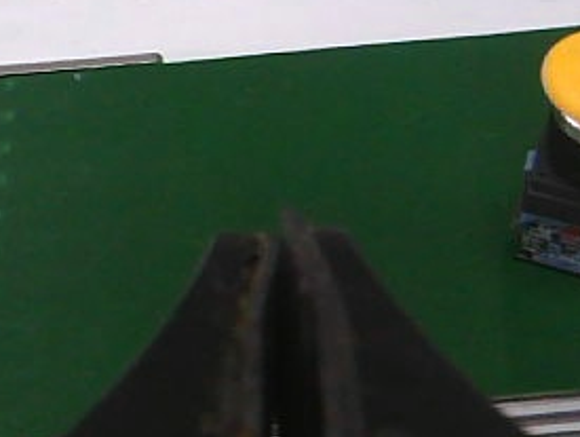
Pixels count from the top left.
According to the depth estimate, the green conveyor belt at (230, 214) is 0.347 metres from the camera.
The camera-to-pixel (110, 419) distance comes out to 0.080 metres.
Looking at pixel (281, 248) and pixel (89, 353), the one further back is pixel (89, 353).
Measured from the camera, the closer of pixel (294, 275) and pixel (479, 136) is pixel (294, 275).
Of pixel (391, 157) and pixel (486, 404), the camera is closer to pixel (486, 404).
